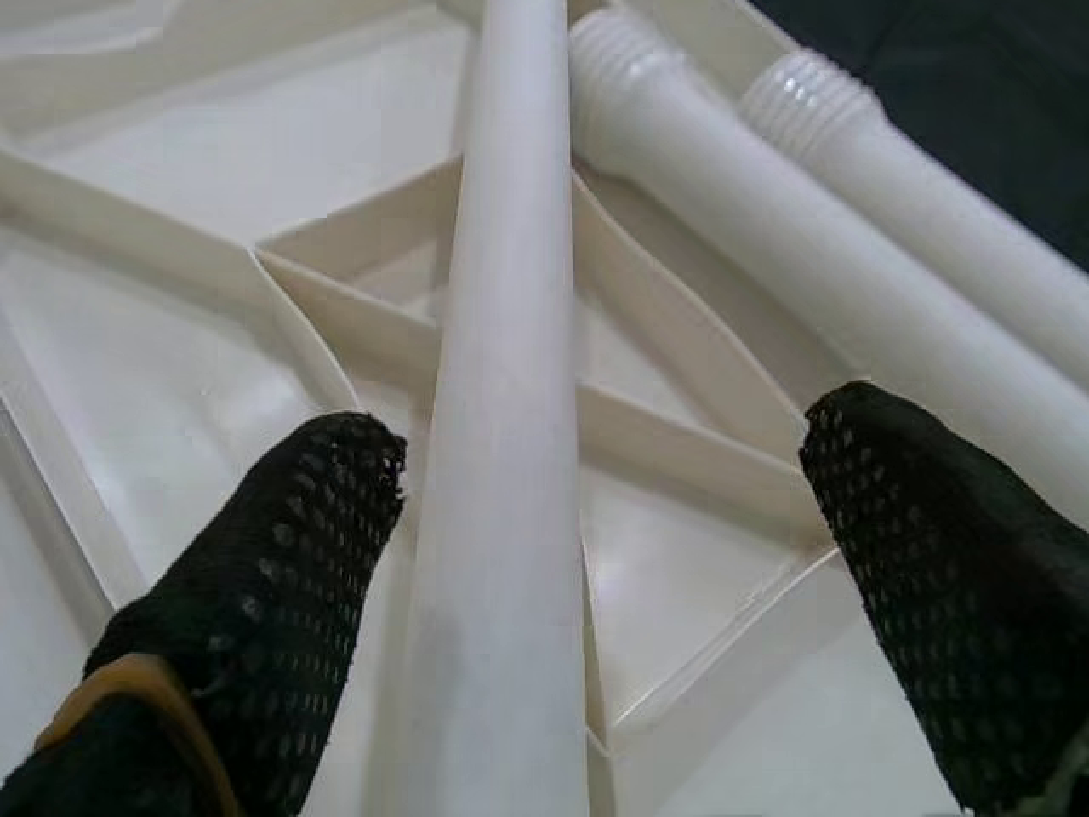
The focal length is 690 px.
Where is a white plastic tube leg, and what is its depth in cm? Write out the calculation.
Pixel: (652, 126)
Edge pixels: (796, 316), (872, 226)
Size in pixels = √((872 - 796)² + (316 - 226)²) = 118 px
Physical size ≈ 3.0 cm
Distance from the camera = focal length · physical size / size in pixels = 690 · 3.0 / 118 = 17.5 cm
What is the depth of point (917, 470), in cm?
7.6
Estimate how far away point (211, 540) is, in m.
0.067
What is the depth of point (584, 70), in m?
0.193
